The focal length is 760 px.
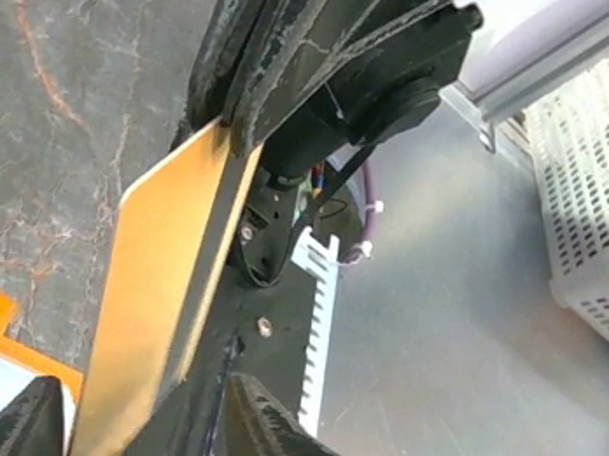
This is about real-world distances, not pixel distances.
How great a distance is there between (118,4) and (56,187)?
16.2 centimetres

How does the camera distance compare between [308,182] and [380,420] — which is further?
[308,182]

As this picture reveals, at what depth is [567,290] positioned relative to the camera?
0.715 meters

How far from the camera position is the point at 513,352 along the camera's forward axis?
626 millimetres

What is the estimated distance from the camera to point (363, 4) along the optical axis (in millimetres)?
129

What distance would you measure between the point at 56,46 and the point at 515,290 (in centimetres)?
43.7

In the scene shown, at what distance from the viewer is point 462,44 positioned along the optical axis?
1.308 ft

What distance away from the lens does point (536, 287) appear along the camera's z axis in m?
0.714

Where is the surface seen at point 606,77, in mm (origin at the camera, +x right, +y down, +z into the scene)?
(280, -141, 807)

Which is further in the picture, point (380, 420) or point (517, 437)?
point (517, 437)

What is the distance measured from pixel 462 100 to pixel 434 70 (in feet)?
1.289

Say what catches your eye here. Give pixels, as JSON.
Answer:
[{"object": "gold card", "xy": [163, 285]}]

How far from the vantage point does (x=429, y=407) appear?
507mm

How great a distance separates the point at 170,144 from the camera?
44.5 cm

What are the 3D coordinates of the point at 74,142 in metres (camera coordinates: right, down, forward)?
(-0.121, -0.046, 0.388)

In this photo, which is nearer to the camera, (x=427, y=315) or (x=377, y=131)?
(x=377, y=131)

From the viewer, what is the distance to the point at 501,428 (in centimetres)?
55.9

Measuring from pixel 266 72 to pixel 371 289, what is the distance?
41.9 centimetres
